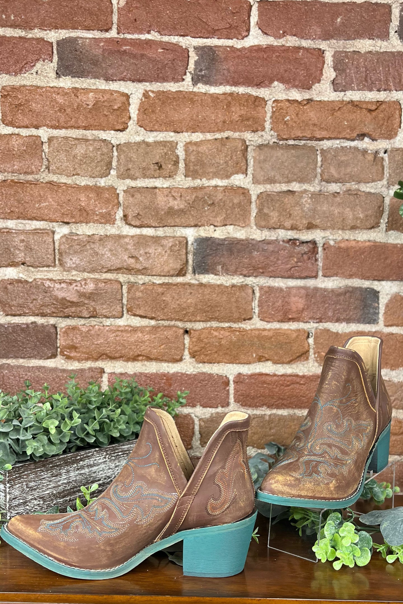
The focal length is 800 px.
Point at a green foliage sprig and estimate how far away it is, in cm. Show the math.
Position in the image: (342, 543)
Endpoints: (320, 531), (370, 558)
Size in the image = √((370 − 320)² + (558 − 531)²) = 57 px
True size ≈ 6.5 cm
Depth = focal length × true size / size in the image = 800 × 6.5 / 57 = 91.2 cm
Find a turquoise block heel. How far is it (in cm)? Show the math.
Position in the image: (218, 549)
Endpoints: (183, 567), (252, 531)
Size in the image = √((252 − 183)² + (567 − 531)²) = 78 px
True size ≈ 8.6 cm
Depth = focal length × true size / size in the image = 800 × 8.6 / 78 = 88.2 cm
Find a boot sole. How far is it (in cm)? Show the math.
Position in the image: (335, 504)
Endpoints: (267, 502), (388, 454)
Size in the image = √((388 − 267)² + (502 − 454)²) = 130 px
True size ≈ 15.9 cm
Depth = focal length × true size / size in the image = 800 × 15.9 / 130 = 97.8 cm
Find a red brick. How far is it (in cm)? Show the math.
Position in the image: (122, 59)
Endpoints: (58, 55), (186, 63)
Size in the image = √((186 − 58)² + (63 − 55)²) = 128 px
True size ≈ 18.3 cm
Depth = focal length × true size / size in the image = 800 × 18.3 / 128 = 114.4 cm
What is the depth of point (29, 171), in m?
1.152
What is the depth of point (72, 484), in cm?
99.4
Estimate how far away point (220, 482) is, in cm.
89.7
